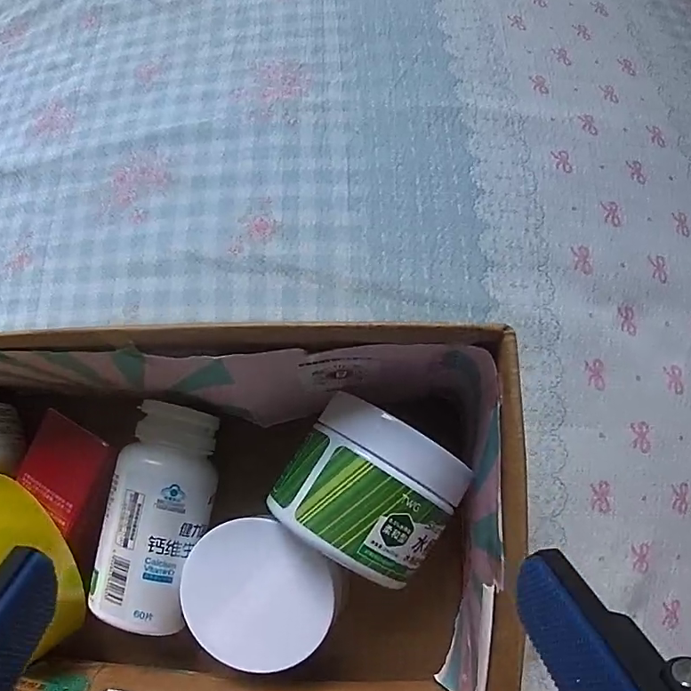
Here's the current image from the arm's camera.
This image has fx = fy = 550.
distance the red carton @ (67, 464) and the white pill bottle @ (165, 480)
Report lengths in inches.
About 2.2 inches, straight-line.
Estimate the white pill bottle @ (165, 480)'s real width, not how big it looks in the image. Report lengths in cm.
Just about 4.6 centimetres.
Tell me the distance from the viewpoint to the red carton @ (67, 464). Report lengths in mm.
It's about 247 millimetres away.
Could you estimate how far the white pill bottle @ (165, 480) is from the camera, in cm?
That's 23.2 centimetres.
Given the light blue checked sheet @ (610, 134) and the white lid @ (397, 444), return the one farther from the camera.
The light blue checked sheet is more distant.
